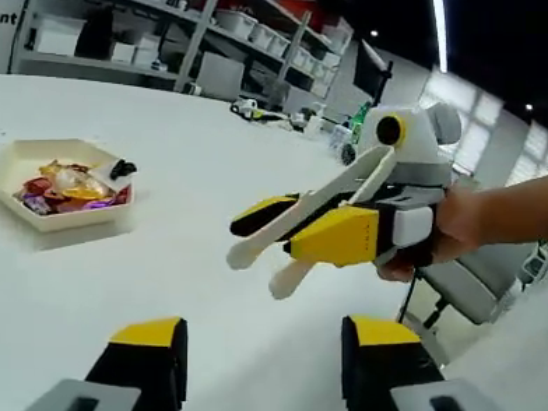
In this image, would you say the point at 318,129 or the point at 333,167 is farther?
the point at 318,129

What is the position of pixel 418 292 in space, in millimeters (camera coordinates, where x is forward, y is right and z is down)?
(1933, 1066, 652)

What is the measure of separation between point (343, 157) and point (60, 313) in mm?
1243

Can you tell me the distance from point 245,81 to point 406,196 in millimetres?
3979

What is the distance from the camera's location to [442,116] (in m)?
0.208

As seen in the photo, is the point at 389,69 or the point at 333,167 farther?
the point at 389,69

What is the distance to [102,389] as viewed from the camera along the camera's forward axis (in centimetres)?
5.6

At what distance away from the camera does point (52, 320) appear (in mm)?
174

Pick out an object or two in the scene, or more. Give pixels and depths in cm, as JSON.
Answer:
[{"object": "shallow cream hexagonal tray", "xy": [65, 188], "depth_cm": 25.6}]

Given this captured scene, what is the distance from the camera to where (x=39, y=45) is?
1325mm

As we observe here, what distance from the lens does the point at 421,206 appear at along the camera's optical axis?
0.171 m

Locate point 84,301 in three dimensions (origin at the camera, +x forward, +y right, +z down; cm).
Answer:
(20.9, -16.3, 8.6)

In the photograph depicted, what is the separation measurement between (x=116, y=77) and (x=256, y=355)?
2863 mm

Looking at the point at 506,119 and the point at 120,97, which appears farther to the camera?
the point at 506,119

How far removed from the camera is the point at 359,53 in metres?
1.878

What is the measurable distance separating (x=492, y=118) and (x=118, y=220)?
6264 mm

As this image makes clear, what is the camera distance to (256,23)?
279.4 cm

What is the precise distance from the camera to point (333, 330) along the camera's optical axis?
0.312m
